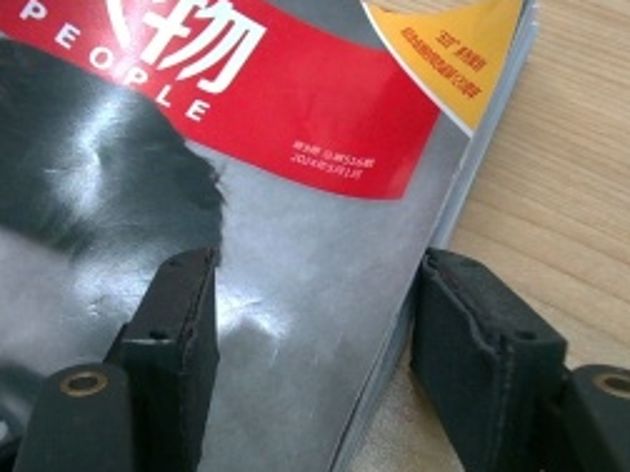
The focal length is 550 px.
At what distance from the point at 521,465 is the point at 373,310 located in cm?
3.4

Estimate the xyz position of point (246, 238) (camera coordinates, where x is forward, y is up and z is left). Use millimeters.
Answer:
(106, -1, 14)

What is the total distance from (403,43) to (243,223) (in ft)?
0.22

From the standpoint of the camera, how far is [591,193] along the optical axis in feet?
0.44

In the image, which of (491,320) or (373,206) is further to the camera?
(373,206)

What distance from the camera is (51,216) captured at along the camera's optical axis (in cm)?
10.7

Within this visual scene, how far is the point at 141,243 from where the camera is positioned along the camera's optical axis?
4.06 inches

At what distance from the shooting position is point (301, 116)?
0.406 ft

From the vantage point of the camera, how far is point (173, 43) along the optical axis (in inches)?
5.72

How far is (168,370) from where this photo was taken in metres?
0.07

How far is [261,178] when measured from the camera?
11.5 centimetres

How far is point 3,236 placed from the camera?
10.4cm

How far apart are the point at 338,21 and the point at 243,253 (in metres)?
0.08

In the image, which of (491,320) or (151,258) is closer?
(491,320)

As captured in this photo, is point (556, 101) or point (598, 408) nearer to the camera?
point (598, 408)

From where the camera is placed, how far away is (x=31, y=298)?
0.10m

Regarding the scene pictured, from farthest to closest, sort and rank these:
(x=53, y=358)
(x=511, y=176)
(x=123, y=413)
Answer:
(x=511, y=176)
(x=53, y=358)
(x=123, y=413)

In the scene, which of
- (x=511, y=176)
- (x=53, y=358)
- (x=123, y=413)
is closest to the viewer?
(x=123, y=413)

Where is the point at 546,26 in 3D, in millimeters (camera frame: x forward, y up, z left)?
(162, 60, -65)

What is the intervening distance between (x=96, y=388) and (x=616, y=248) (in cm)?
11.4

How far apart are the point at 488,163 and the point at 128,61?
3.73 inches

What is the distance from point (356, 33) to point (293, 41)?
0.02 meters

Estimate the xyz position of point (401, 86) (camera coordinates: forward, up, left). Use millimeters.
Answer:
(125, 33, -19)
